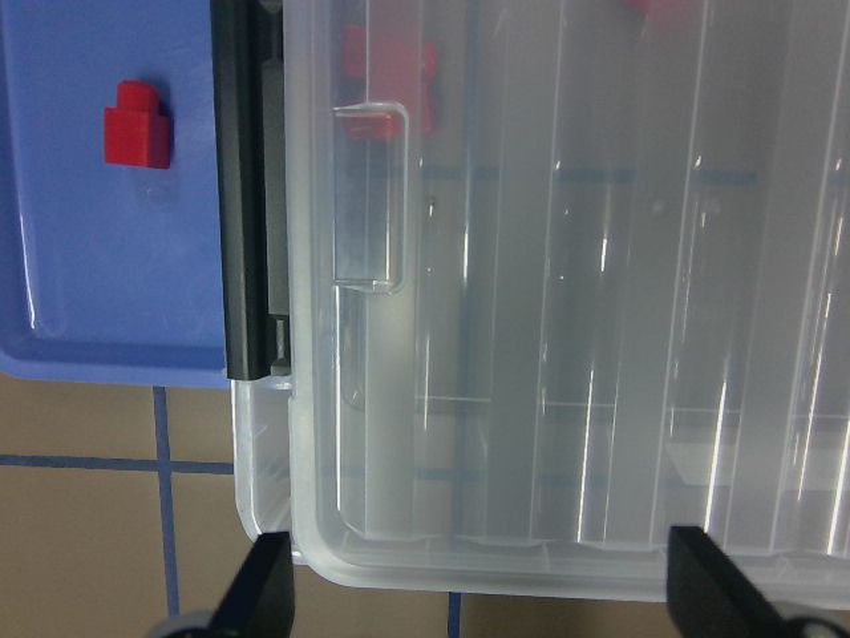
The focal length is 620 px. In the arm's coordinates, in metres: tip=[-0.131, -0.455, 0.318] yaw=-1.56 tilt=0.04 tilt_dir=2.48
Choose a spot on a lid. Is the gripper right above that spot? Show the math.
Lid: pixel (110, 253)
Going straight down, the gripper lands at: (457, 338)
Error right in the picture: about -0.260 m
Error up in the picture: about 0.070 m
Picture right, in the arm's axes = (cos(yaw), sin(yaw)) = (cos(-1.56), sin(-1.56)) = (0.011, -1.000)
Picture up, in the arm's axes = (-sin(yaw), cos(yaw)) = (1.000, 0.011)
Move = error right * picture right + error up * picture up = -0.260 * (0.011, -1.000) + 0.070 * (1.000, 0.011) = (0.067, 0.261) m
Target = tip + move = (-0.131, -0.455) + (0.067, 0.261) = (-0.064, -0.194) m
Distance to move = sqrt(0.067^2 + 0.261^2) = 0.269 m
Lined up (within 0.02 m)? 0.269 >= 0.02, so no
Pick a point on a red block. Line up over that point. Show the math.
Red block: pixel (137, 133)
Going straight down, the gripper lands at: (457, 338)
Error right in the picture: about -0.215 m
Error up in the picture: about 0.150 m
Picture right, in the arm's axes = (cos(yaw), sin(yaw)) = (cos(-1.56), sin(-1.56)) = (0.011, -1.000)
Picture up, in the arm's axes = (-sin(yaw), cos(yaw)) = (1.000, 0.011)
Move = error right * picture right + error up * picture up = -0.215 * (0.011, -1.000) + 0.150 * (1.000, 0.011) = (0.148, 0.217) m
Target = tip + move = (-0.131, -0.455) + (0.148, 0.217) = (0.017, -0.238) m
Distance to move = sqrt(0.148^2 + 0.217^2) = 0.263 m
Lined up before moving (within 0.02 m)? 0.263 >= 0.02, so no
